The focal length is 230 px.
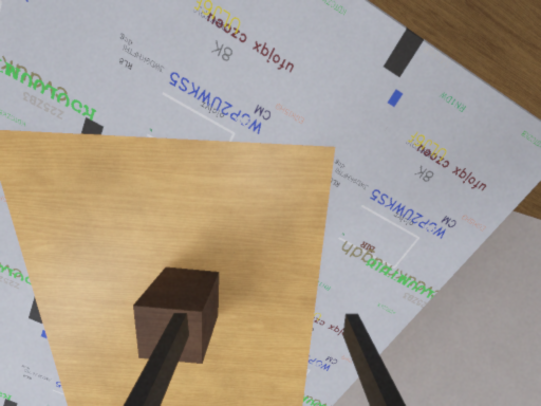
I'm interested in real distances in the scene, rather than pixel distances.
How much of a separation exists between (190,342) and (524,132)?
27.6 cm

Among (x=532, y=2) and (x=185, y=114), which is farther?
(x=532, y=2)

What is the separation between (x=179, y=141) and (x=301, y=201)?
102mm

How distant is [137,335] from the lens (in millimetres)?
158

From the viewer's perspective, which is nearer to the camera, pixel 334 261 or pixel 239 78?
pixel 239 78

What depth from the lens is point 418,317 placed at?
548 millimetres

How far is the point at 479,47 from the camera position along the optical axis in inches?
29.66

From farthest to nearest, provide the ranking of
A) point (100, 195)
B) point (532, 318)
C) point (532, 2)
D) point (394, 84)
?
1. point (532, 2)
2. point (532, 318)
3. point (100, 195)
4. point (394, 84)

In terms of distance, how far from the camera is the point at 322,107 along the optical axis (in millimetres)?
157

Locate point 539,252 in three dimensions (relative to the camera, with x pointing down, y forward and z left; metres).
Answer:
(0.088, 0.404, -0.482)

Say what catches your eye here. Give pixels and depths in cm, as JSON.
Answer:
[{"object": "cube", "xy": [179, 298], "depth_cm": 16.1}]

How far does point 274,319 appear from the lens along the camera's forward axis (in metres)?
0.209

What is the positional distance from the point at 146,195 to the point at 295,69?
0.144 metres

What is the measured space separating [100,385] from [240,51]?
1.138ft

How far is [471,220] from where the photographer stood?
0.580 feet

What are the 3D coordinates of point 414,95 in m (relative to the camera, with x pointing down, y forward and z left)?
(-0.073, 0.153, -0.098)

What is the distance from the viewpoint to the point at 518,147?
0.527ft

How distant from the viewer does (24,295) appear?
210 millimetres
